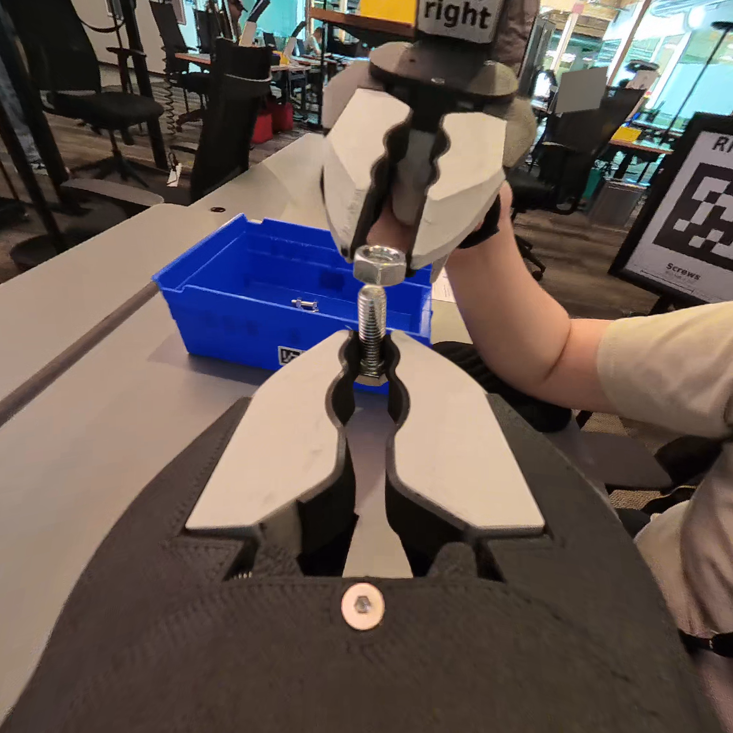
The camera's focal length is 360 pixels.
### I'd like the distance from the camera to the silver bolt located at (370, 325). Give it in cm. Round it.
12 cm

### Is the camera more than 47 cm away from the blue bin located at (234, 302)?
no

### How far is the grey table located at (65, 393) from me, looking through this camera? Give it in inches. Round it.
14 in

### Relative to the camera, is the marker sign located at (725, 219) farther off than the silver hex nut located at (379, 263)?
yes

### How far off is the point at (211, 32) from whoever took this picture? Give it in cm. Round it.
255 cm

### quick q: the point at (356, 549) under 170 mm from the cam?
no

